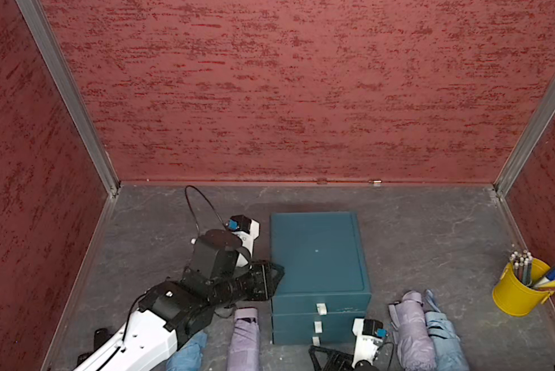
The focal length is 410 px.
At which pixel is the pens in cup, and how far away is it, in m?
(522, 260), 0.857 m
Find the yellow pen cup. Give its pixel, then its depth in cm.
(513, 297), 92.7 cm
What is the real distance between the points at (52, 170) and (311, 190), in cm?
67.8
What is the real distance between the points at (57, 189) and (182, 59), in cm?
43.3
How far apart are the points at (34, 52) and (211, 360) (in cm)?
78.7
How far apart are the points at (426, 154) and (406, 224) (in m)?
0.22
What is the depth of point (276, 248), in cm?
81.6
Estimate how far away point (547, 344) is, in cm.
93.4
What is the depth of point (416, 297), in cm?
94.2
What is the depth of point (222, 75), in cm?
98.4
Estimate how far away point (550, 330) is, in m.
0.98
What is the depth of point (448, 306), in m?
0.98
